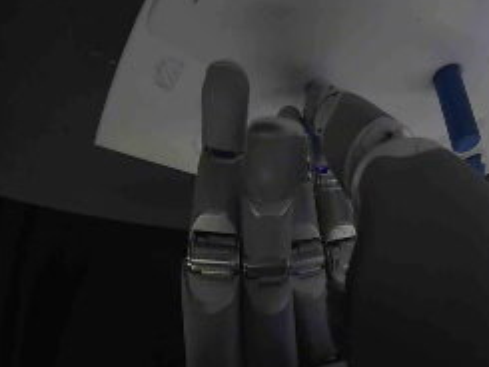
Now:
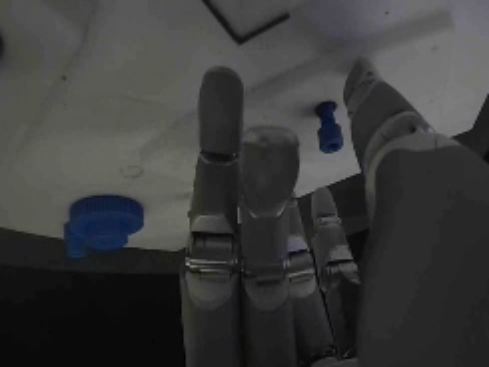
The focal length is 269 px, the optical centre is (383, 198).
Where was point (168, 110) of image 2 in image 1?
[475, 118]
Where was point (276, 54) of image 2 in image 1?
out of view
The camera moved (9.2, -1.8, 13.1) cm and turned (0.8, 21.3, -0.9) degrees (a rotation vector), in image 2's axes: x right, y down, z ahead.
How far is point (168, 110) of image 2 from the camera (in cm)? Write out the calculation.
Same point in image 1: (475, 118)
Lens distortion: too large to triangulate
Estimated depth ≈ 9.7 cm
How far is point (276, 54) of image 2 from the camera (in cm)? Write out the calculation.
Same point in image 1: out of view, so can't triangulate
Estimated depth ≈ 10.3 cm
